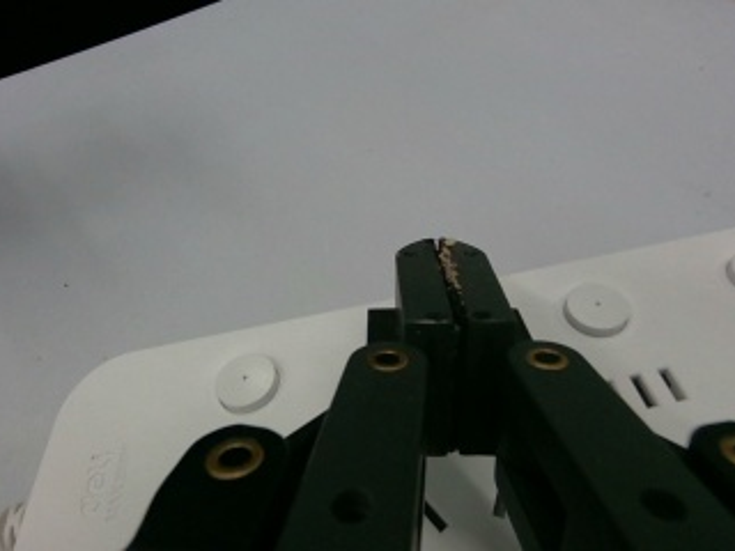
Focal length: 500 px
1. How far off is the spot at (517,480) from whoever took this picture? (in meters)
0.070 m
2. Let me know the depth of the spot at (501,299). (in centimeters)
8.3 cm
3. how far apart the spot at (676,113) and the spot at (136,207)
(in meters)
0.263 m
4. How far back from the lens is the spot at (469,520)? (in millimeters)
91 mm
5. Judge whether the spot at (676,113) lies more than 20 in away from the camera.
No
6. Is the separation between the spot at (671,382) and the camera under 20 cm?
Yes
